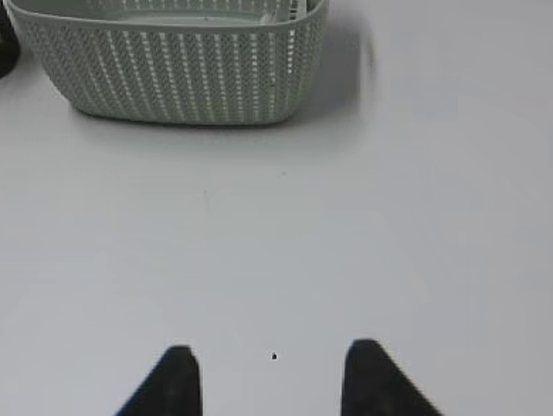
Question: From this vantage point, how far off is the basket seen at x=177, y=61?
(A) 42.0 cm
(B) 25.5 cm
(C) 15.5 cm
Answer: (A) 42.0 cm

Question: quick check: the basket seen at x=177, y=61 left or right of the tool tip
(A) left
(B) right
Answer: (A) left

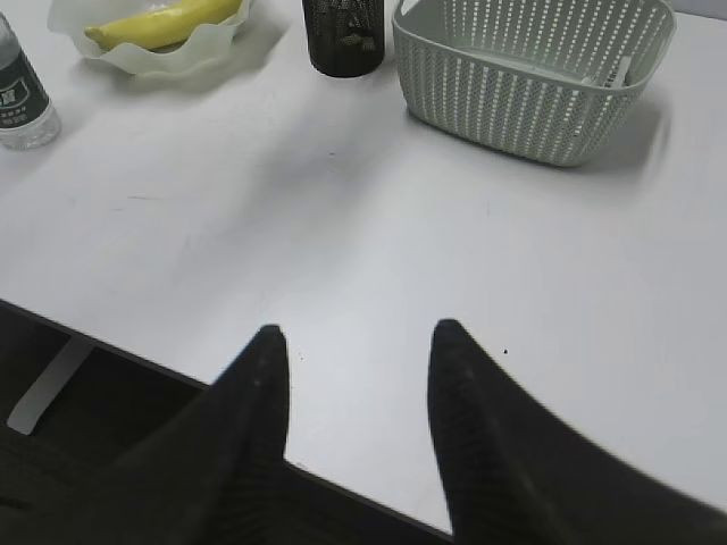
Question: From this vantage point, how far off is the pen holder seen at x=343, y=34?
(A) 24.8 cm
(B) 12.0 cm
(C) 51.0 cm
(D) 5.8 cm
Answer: (C) 51.0 cm

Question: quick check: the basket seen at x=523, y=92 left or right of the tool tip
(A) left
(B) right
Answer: (B) right

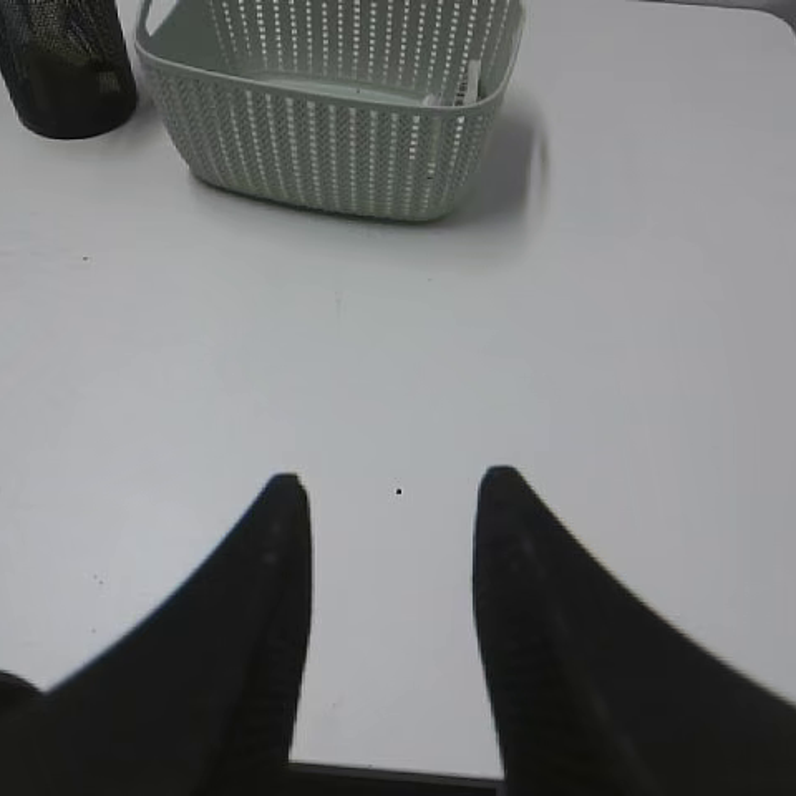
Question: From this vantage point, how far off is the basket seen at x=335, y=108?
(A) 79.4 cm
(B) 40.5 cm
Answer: (B) 40.5 cm

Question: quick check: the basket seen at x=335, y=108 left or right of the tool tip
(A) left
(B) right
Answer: (A) left

